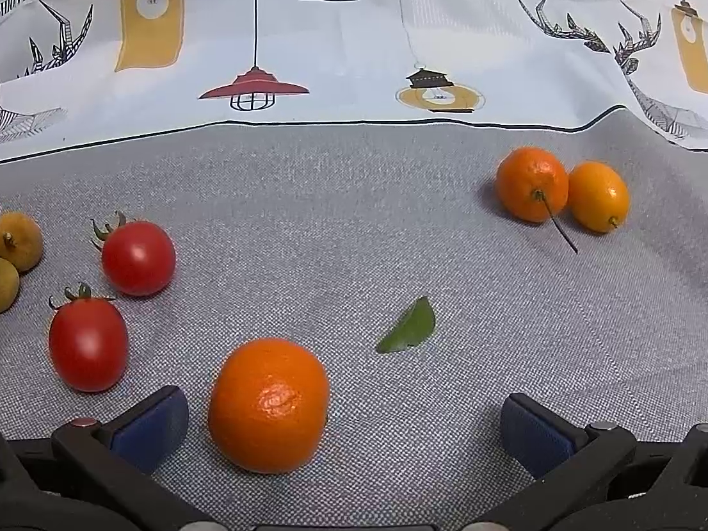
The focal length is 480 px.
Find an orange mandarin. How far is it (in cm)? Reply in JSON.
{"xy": [269, 405], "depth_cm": 12.0}
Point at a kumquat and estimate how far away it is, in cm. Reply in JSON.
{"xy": [598, 197], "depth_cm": 22.4}
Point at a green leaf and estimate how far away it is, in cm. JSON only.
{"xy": [408, 335], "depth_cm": 17.5}
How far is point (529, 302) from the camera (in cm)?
19.0
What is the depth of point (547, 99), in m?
0.342
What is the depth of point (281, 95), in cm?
33.2
